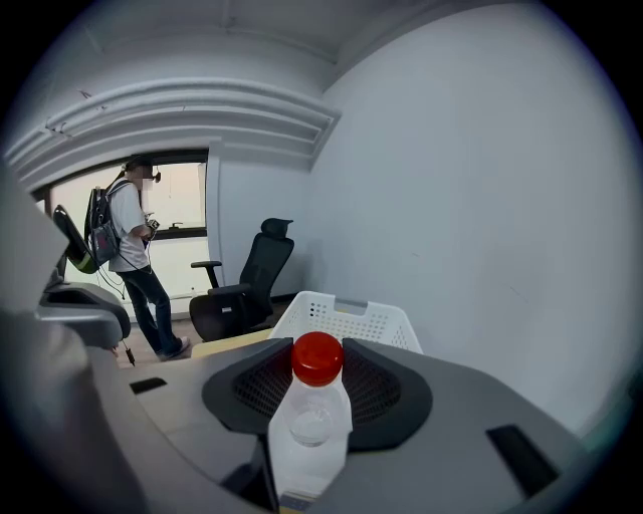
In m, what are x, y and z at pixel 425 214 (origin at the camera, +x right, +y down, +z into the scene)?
(0.491, -0.228, 0.607)

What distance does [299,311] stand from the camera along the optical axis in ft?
1.166

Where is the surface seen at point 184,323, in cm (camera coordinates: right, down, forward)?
(-144.4, 64.5, 124.9)

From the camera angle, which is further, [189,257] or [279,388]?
[189,257]

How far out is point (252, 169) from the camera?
1.291m

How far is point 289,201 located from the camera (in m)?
1.567

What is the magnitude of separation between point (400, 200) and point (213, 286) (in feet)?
4.862

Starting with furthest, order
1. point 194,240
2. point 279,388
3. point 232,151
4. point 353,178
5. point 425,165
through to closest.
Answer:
1. point 194,240
2. point 232,151
3. point 353,178
4. point 425,165
5. point 279,388

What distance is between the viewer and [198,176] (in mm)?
1250

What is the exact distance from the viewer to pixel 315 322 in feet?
1.258

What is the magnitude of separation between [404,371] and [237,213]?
165.4 cm

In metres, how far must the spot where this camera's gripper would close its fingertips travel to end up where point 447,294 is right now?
0.716

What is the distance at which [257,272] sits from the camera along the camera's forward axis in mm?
1196

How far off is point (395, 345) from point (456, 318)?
0.459 metres

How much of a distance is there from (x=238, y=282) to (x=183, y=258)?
727 mm

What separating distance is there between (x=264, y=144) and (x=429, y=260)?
170.8cm

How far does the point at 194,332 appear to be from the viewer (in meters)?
1.197

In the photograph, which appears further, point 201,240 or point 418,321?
point 201,240

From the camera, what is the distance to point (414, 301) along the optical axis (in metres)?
0.685

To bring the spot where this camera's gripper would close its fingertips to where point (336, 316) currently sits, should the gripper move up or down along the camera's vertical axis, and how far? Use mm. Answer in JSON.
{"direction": "down", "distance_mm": 81}

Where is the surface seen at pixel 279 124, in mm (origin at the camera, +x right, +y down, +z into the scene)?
(-403, -1406, 1207)

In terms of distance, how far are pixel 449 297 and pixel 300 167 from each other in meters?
1.718

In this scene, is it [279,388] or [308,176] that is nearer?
[279,388]

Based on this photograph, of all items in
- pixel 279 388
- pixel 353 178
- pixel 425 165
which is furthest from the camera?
pixel 353 178

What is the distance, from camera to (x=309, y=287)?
171.9cm

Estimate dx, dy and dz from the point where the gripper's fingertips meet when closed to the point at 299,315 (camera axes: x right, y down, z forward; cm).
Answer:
(-4.1, 7.4, 25.0)

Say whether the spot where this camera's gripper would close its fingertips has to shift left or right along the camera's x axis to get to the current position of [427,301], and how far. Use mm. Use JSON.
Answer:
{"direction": "right", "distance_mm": 517}
